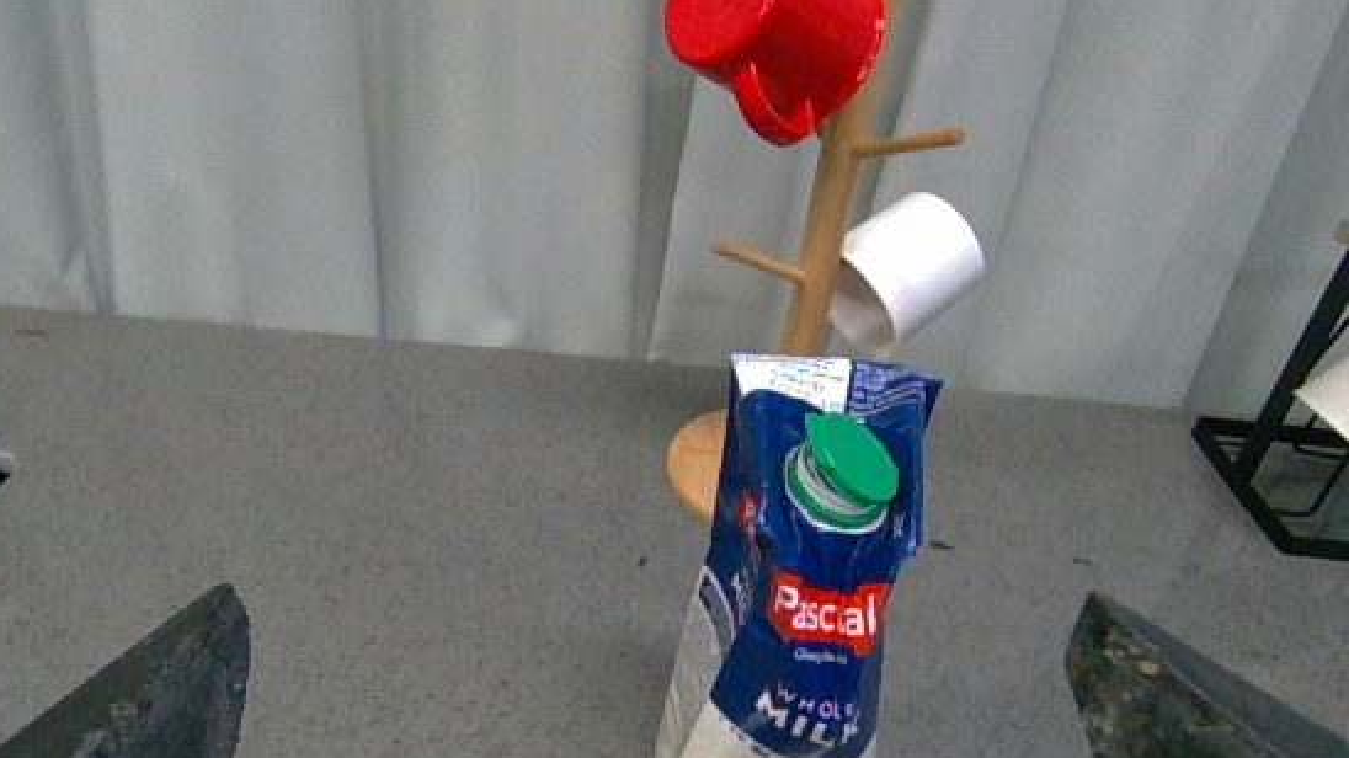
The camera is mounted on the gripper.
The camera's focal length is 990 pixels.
Does the small white cup at <909, 262> measure more than 0.04 meters in width? yes
answer left or right: which way must the small white cup at <909, 262> move to be horizontally centred in the image? left
If the red cup at <771, 20> had to go to where the small white cup at <909, 262> is, what would the move be in the camera's left/right, up/down and forward/back directions? 0.096 meters right, 0.076 meters down, 0.115 meters forward
In the wrist camera image, which vertical direction is the wooden mug tree from the small white cup at <909, 262>? Reply with down or up. up
